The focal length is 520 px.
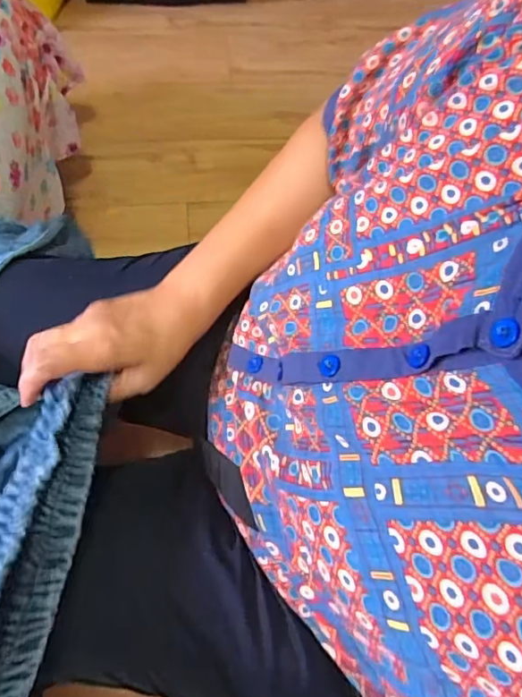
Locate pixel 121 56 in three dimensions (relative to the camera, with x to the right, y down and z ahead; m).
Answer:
(-0.351, -0.733, 1.155)

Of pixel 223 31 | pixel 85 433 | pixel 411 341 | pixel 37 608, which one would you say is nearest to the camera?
pixel 411 341

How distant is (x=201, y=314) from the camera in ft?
1.378

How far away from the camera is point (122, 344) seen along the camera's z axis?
376 mm

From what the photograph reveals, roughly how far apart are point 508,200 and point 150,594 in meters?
0.368

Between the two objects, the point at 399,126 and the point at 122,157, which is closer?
the point at 399,126

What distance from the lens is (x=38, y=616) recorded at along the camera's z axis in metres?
0.353

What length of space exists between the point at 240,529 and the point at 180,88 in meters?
1.036

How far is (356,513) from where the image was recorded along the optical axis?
280 millimetres

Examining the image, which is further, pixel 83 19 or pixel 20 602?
pixel 83 19

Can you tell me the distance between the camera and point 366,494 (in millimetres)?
276

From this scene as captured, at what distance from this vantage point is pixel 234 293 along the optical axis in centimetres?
43.2

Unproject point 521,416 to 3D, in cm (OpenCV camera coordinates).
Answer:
(10.5, 2.4, 23.0)

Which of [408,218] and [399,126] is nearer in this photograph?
[408,218]

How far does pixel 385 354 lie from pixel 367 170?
0.408 ft

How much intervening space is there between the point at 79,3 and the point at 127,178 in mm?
561

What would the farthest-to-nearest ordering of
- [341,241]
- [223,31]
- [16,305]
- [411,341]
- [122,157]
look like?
[223,31]
[122,157]
[16,305]
[341,241]
[411,341]

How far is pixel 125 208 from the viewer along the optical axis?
102.4 centimetres

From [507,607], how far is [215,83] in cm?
119.2

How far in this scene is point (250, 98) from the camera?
1165 mm

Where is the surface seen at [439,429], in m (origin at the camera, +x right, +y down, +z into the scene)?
(0.079, 0.033, 0.253)

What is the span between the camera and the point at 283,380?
34.0 centimetres

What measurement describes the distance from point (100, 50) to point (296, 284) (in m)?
1.146
